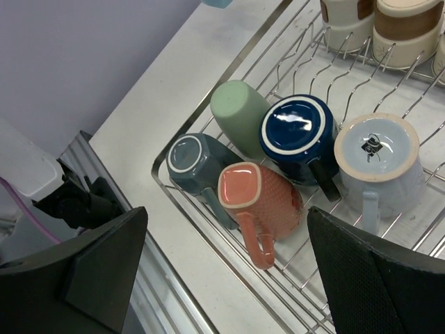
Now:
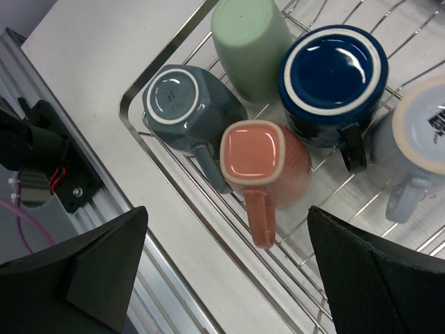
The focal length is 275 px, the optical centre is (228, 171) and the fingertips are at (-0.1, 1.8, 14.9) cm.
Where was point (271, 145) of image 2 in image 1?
[252, 178]
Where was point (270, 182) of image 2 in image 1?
[253, 204]
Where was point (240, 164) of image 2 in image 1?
[232, 194]
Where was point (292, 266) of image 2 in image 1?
[294, 290]
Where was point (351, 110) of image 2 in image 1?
[309, 148]
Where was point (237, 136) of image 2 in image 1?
[229, 175]
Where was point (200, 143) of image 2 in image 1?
[207, 186]
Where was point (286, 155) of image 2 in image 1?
[262, 184]
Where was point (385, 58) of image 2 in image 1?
[329, 110]
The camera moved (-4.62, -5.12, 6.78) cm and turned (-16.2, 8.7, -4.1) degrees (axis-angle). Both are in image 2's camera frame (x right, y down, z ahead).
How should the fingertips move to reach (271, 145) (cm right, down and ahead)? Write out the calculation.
In image 1: (252, 178)
Lens distortion: small
Corrected for the turn = (252, 178) rotated by (16.2, -8.7, 4.1) degrees = (212, 99)
Parallax in x = 212 - 271 = -59 px
Pixels from centre = 212 - 228 = -16 px
Depth = (focal length · move right - pixels from centre · move ahead) / parallax = (275 · (-4.62) - (-16) · 6.78) / (-59) = (-1270.5 - (-108.48)) / (-59) = -1162.02 / (-59) = 19.7 cm
Right of the camera = (x - centre x) · depth / focal length = (271 - 228) · 19.7 / 275 = 3.1 cm
Down from the camera = (y - centre y) · depth / focal length = (145 - 171) · 19.7 / 275 = -1.9 cm
Offset = (right, down, depth) - fingertips = (3.1, -1.9, 19.7) - (-0.1, 1.8, 14.9) = (3.2, -3.7, 4.8) cm
Is that point where the fingertips would close? no
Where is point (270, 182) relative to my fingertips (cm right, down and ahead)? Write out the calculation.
In image 1: (253, 204)
Lens distortion: small
Corrected for the turn = (253, 204) rotated by (16.2, -8.7, 4.1) degrees = (211, 126)
Parallax in x = 211 - 270 = -59 px
Pixels from centre = 211 - 228 = -17 px
Depth = (focal length · move right - pixels from centre · move ahead) / parallax = (275 · (-4.62) - (-17) · 6.78) / (-59) = (-1270.5 - (-115.26)) / (-59) = -1155.24 / (-59) = 19.6 cm
Right of the camera = (x - centre x) · depth / focal length = (270 - 228) · 19.6 / 275 = 3.0 cm
Down from the camera = (y - centre y) · depth / focal length = (182 - 171) · 19.6 / 275 = 0.8 cm
Offset = (right, down, depth) - fingertips = (3.0, 0.8, 19.6) - (-0.1, 1.8, 14.9) = (3.1, -1.0, 4.7) cm
Is that point where the fingertips would close? no
